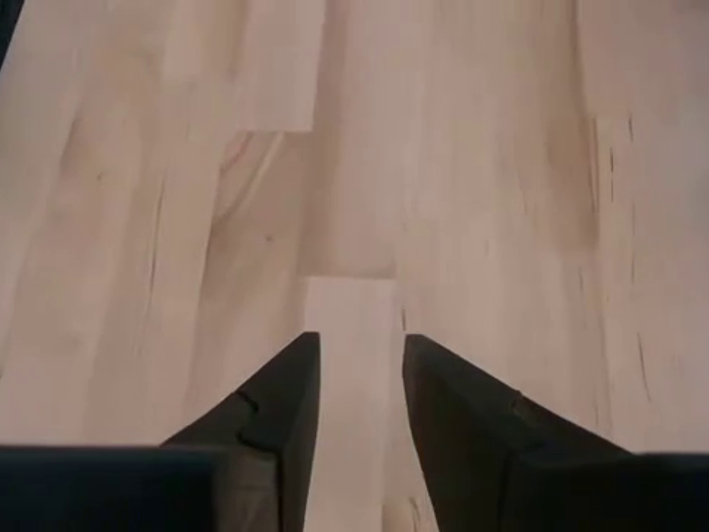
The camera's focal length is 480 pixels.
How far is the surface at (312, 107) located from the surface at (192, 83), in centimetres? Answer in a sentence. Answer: It's about 7.1 centimeters.
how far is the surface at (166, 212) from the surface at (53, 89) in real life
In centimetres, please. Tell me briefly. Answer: Looks like 11.2 centimeters.
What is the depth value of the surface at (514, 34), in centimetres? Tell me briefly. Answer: 26.5 centimeters from the camera.
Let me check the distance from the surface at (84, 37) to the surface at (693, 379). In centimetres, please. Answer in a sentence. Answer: It's about 36.3 centimeters.
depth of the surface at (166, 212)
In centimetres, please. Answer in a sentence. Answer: That's 24.1 centimeters.
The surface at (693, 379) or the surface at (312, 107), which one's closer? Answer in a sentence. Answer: The surface at (693, 379) is the nearer one.
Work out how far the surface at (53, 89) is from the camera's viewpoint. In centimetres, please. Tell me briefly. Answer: 26.8 centimeters from the camera.
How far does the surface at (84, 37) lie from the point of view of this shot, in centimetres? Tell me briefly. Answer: 27.9 centimeters.
